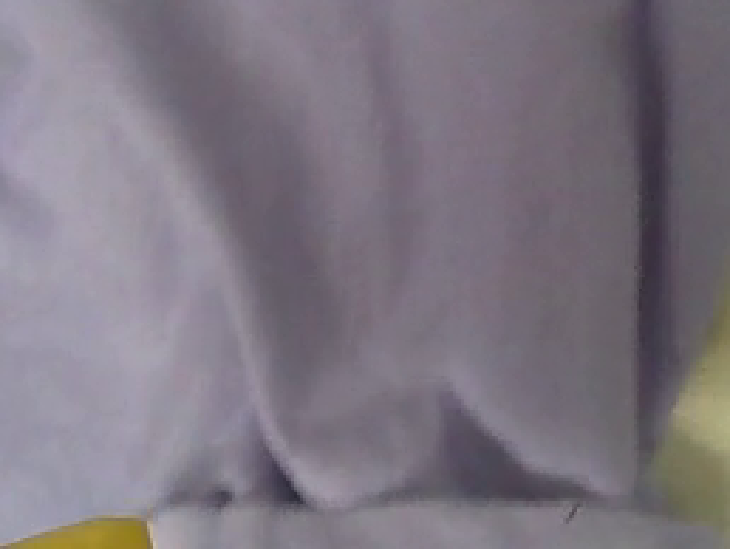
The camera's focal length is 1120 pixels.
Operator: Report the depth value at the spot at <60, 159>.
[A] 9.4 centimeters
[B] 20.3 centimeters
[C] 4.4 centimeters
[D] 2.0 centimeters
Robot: B
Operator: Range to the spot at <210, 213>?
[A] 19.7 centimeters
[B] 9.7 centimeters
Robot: A
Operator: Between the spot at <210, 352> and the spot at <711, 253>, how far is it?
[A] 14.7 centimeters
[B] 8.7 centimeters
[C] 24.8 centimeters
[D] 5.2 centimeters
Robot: B
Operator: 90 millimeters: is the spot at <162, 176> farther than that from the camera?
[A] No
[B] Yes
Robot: B
